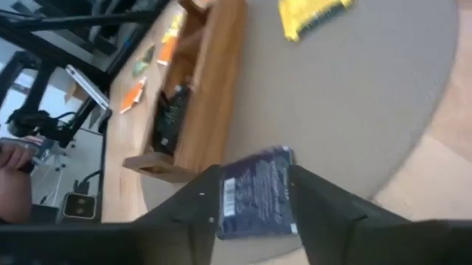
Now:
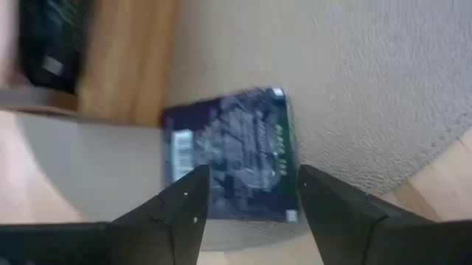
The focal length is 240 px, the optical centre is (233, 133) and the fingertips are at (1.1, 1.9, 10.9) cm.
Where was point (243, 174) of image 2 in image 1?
[263, 203]
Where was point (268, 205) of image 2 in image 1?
[279, 223]
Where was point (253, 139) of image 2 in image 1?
[270, 179]
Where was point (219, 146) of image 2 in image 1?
[250, 186]
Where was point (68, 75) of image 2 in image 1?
[170, 146]
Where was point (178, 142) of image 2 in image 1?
[227, 186]
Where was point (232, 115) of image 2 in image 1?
[258, 165]
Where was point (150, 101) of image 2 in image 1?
[213, 161]
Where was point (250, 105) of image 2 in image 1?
[269, 158]
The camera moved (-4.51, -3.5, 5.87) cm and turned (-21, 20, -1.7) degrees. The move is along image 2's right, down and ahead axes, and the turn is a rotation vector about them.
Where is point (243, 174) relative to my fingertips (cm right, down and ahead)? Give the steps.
Same point in image 1: (263, 203)
Lens distortion: small
Without the rotation = (263, 203) rotated by (21, -20, 1.7) degrees = (177, 112)
Disparity in x = 177 - 243 = -66 px
Pixels from centre = 177 - 233 = -56 px
Depth = (focal length * move right - pixels from centre * move ahead) / disparity = (240 * (-4.51) - (-56) * 5.87) / (-66) = (-1082.4 - (-328.72)) / (-66) = -753.68 / (-66) = 11.4 cm
Right of the camera = (x - centre x) * depth / focal length = (243 - 233) * 11.4 / 240 = 0.5 cm
Down from the camera = (y - centre y) * depth / focal length = (174 - 133) * 11.4 / 240 = 1.9 cm
Offset = (right, down, depth) - fingertips = (0.5, 1.9, 11.4) - (1.1, 1.9, 10.9) = (-0.6, 0.0, 0.5) cm
Would the fingertips close on that exact spot? yes
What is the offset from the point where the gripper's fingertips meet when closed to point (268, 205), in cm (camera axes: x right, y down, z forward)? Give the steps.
Same point in image 1: (279, 223)
Lens distortion: small
Without the rotation = (279, 223) rotated by (21, -20, 1.7) degrees = (192, 130)
Disparity in x = 192 - 268 = -76 px
Pixels from centre = 192 - 233 = -41 px
Depth = (focal length * move right - pixels from centre * move ahead) / disparity = (240 * (-4.51) - (-41) * 5.87) / (-76) = (-1082.4 - (-240.67)) / (-76) = -841.73 / (-76) = 11.1 cm
Right of the camera = (x - centre x) * depth / focal length = (268 - 233) * 11.1 / 240 = 1.6 cm
Down from the camera = (y - centre y) * depth / focal length = (205 - 133) * 11.1 / 240 = 3.3 cm
Offset = (right, down, depth) - fingertips = (1.6, 3.3, 11.1) - (1.1, 1.9, 10.9) = (0.5, 1.4, 0.2) cm
Would the fingertips close on that exact spot? maybe
